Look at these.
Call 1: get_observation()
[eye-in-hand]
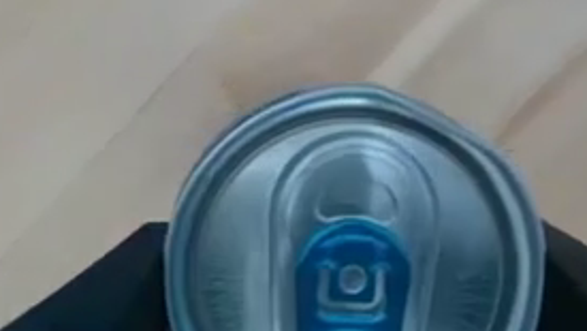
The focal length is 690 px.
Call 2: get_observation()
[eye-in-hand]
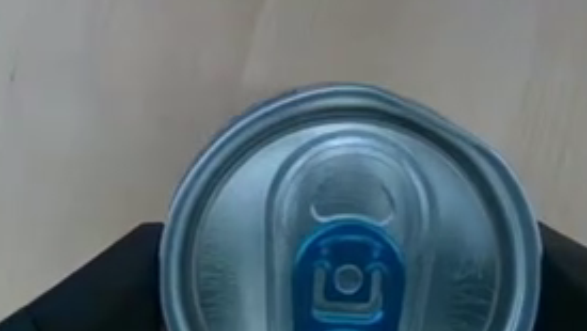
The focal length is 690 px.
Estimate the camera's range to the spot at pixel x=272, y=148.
8.9 cm
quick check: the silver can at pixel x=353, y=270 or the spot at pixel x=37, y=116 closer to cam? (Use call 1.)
the silver can at pixel x=353, y=270
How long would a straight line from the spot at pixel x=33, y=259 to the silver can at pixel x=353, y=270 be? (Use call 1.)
17.6 cm
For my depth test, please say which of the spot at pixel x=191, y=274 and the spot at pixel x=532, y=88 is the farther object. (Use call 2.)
the spot at pixel x=532, y=88
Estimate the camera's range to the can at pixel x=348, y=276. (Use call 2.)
9.0 cm
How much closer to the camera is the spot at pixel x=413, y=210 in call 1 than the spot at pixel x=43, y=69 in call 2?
12.7 cm
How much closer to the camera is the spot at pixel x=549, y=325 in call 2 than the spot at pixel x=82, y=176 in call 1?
14.6 cm
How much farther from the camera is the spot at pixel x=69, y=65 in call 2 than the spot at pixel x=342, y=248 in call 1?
12.9 cm
